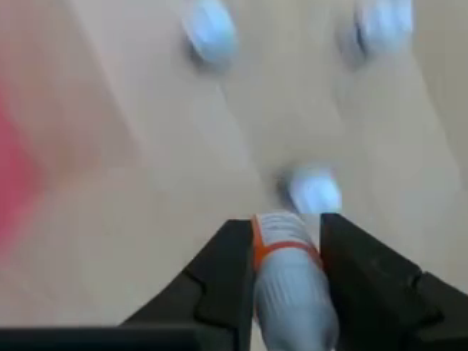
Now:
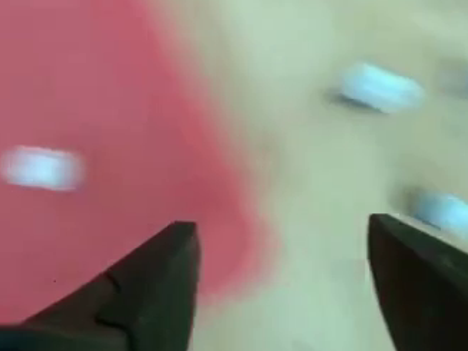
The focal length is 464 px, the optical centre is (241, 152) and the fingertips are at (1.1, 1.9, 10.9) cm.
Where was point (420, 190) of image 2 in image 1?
[291, 174]
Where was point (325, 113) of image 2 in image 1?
[174, 75]
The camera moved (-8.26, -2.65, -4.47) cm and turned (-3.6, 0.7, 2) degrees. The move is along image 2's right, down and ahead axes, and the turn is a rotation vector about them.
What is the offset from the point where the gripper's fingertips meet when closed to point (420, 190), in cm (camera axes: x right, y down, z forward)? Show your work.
In image 1: (291, 174)
Lens distortion: small
With the camera's turn undone = (291, 174) rotated by (3.6, -0.7, -2) degrees = (285, 143)
Parallax in x = 285 − 420 = -135 px
Pixels from centre = 285 − 241 = 44 px
Depth = (focal length × move right − pixels from centre × move ahead) / parallax = (464 × (-8.26) − 44 × (-4.47)) / (-135) = (-3832.64 − (-196.68)) / (-135) = -3635.96 / (-135) = 26.9 cm
Right of the camera = (x − centre x) × depth / focal length = (420 − 241) × 26.9 / 464 = 10.4 cm
Down from the camera = (y − centre y) × depth / focal length = (190 − 152) × 26.9 / 464 = 2.2 cm
Offset = (right, down, depth) − fingertips = (10.4, 2.2, 26.9) − (1.1, 1.9, 10.9) = (9.3, 0.3, 16.0) cm
Would closing now pinch that exact spot? no
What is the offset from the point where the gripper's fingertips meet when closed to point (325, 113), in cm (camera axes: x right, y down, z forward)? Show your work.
In image 1: (174, 75)
Lens distortion: small
With the camera's turn undone = (174, 75) rotated by (3.6, -0.7, -2) degrees = (164, 47)
Parallax in x = 164 − 325 = -161 px
Pixels from centre = 164 − 241 = -77 px
Depth = (focal length × move right − pixels from centre × move ahead) / parallax = (464 × (-8.26) − (-77) × (-4.47)) / (-161) = (-3832.64 − 344.19) / (-161) = -4176.83 / (-161) = 25.9 cm
Right of the camera = (x − centre x) × depth / focal length = (325 − 241) × 25.9 / 464 = 4.7 cm
Down from the camera = (y − centre y) × depth / focal length = (113 − 152) × 25.9 / 464 = -2.2 cm
Offset = (right, down, depth) − fingertips = (4.7, -2.2, 25.9) − (1.1, 1.9, 10.9) = (3.6, -4.1, 15.0) cm
Would closing now pinch that exact spot? no
